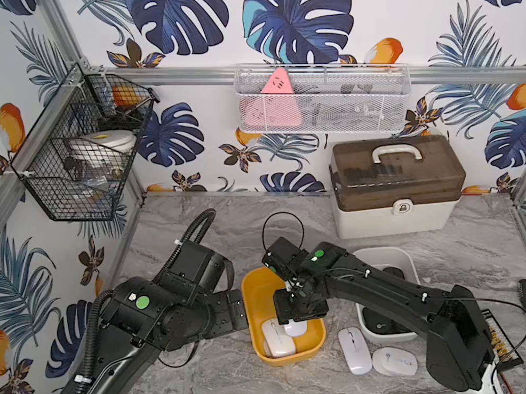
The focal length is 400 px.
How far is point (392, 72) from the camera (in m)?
0.931
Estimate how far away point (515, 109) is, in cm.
103.7
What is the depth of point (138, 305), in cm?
45.5
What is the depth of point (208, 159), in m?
1.173
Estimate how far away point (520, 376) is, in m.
0.884
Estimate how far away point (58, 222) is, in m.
0.801
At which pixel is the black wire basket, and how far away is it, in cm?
(78, 157), 82.1 cm
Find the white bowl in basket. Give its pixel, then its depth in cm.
(123, 141), 83.7 cm
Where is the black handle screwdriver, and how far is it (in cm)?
(525, 284), 100.4 cm
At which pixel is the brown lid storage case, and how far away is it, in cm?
(411, 183), 96.8 cm
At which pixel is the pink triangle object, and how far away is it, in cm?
(277, 107), 88.7 cm
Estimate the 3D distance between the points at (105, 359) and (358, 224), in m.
0.747
